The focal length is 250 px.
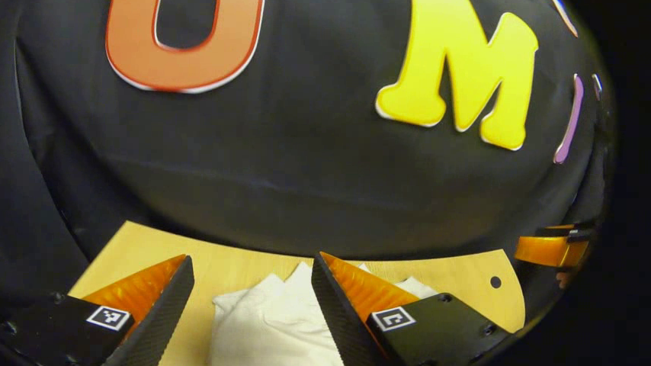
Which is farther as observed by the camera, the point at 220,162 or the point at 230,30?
the point at 220,162

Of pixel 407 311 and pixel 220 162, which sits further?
pixel 220 162

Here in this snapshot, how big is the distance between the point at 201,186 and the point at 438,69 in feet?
1.632

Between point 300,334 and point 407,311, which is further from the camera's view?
point 300,334

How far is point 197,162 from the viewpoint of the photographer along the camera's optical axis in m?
0.380

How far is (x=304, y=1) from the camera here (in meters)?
0.276

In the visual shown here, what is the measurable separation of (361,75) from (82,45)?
20.87 inches

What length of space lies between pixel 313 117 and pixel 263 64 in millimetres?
124

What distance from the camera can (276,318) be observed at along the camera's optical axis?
1.105ft

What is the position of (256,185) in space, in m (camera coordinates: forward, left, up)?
(0.423, 0.122, -0.006)

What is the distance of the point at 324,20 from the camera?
0.301m

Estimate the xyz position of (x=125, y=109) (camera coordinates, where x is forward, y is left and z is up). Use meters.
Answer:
(0.301, 0.343, 0.144)

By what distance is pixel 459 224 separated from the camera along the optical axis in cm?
57.2

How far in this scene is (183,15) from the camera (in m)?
0.244

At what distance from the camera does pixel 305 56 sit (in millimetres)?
324

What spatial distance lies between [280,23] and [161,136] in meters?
0.297

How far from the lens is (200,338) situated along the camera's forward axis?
0.282 meters

